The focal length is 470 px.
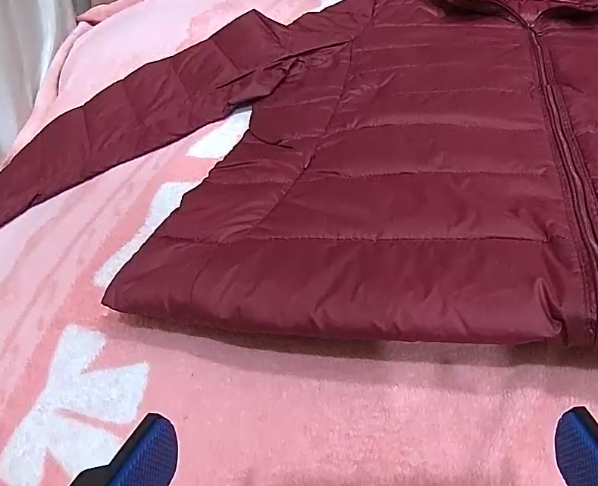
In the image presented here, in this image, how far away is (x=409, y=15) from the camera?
19.46 inches

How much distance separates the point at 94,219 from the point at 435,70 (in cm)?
32.3

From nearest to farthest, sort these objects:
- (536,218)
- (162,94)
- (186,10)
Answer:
(536,218) < (162,94) < (186,10)

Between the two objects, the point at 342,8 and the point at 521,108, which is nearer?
the point at 521,108

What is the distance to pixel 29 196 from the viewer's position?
0.45 meters

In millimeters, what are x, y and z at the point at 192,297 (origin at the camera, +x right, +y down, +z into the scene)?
(-53, 26, 229)

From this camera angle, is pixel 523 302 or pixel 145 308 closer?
pixel 523 302

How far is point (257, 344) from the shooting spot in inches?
9.23

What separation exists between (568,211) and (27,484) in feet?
1.07

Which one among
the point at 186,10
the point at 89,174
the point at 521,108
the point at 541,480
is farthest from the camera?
the point at 186,10

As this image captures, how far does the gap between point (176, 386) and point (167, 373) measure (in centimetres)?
1.1

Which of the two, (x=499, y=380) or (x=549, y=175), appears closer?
(x=499, y=380)

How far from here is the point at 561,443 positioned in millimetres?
95

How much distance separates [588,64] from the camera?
0.35 metres

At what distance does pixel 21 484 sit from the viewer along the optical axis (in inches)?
8.03

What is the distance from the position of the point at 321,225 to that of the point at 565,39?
0.36 meters

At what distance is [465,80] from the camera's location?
14.23 inches

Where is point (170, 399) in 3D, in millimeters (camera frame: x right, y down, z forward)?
(-67, 77, 224)

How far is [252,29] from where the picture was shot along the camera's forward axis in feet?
1.66

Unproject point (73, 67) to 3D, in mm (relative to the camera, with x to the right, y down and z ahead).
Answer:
(-339, -260, 603)

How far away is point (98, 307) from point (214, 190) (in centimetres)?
11.1

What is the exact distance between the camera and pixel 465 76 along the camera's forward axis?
1.209 ft

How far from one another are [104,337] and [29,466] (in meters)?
0.09
